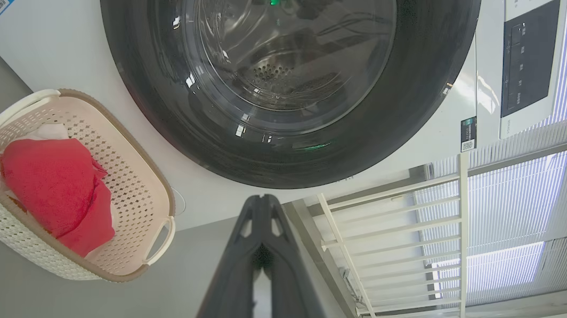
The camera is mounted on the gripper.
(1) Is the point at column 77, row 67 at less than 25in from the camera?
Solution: yes
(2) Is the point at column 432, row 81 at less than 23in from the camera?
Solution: yes
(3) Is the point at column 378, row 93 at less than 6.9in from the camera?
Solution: no
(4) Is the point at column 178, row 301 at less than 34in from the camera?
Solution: yes
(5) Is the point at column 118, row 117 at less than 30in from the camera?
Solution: yes
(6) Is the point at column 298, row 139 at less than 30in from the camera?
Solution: yes
